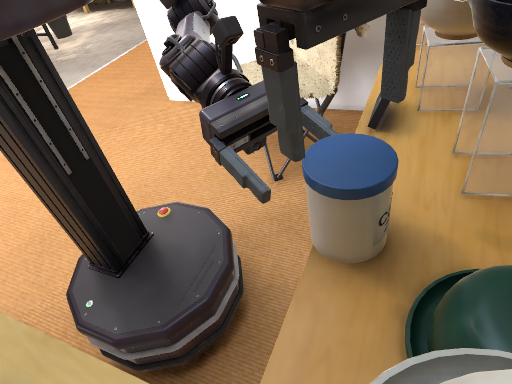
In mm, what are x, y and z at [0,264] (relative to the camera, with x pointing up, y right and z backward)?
(-325, -1144, -1531)

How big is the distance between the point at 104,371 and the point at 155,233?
2.805ft

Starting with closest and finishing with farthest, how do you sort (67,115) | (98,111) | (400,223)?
1. (400,223)
2. (67,115)
3. (98,111)

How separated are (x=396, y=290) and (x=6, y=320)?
1.316ft

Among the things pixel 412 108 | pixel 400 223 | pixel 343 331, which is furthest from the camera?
pixel 412 108

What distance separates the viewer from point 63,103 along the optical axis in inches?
30.99

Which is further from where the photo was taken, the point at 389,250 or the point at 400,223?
the point at 400,223

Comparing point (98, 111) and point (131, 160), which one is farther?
point (98, 111)

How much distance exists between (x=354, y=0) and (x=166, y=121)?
221.8cm

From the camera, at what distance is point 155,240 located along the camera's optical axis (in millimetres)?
1112

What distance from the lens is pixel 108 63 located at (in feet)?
11.248

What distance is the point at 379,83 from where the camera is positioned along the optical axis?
2.008ft

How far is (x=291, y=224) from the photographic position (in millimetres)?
1415

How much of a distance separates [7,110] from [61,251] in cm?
101.3

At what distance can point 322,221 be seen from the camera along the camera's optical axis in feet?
1.057

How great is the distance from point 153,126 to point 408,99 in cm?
196.5

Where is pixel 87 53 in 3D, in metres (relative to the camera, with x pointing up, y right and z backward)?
(1.556, -1.893, -3.843)

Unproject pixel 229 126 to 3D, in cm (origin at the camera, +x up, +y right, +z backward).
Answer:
(7.2, -2.9, -37.8)

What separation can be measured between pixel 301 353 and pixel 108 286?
2.853 ft

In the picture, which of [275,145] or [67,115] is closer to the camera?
[67,115]

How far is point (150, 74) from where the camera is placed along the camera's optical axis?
2.998m

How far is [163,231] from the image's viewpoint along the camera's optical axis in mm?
1137

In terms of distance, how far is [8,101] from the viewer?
0.682 m
